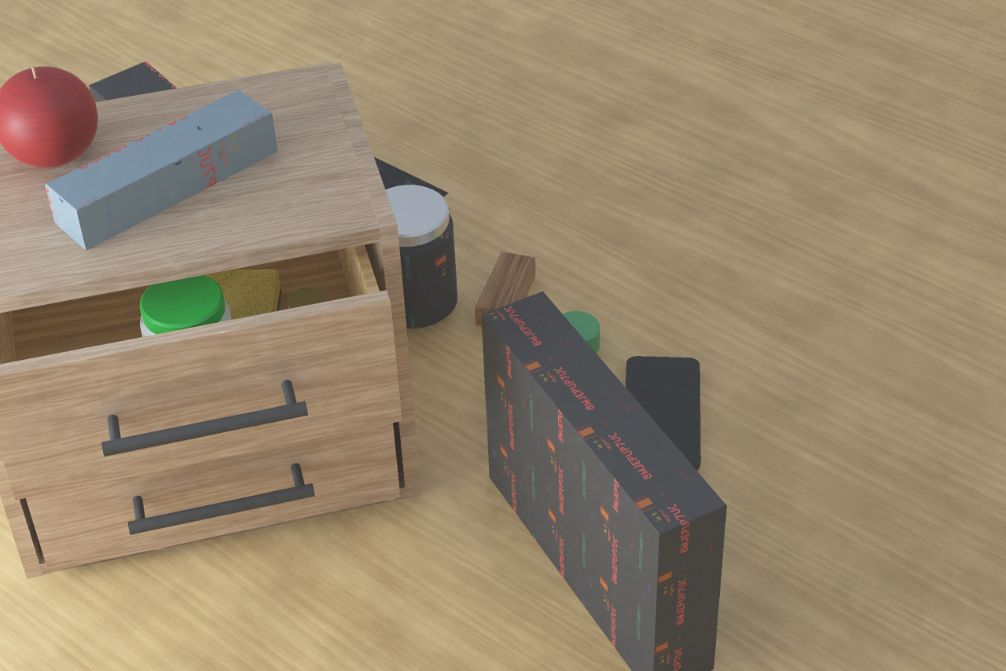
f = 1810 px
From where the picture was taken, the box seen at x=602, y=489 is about 1.35 m away.
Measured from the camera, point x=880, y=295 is 1.75 m away.
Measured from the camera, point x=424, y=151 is 1.95 m away.
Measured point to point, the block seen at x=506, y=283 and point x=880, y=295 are 0.36 m apart.
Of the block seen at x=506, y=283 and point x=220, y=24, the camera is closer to the block seen at x=506, y=283.
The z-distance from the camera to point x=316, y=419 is 1.40 m.
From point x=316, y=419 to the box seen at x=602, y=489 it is 0.23 m.
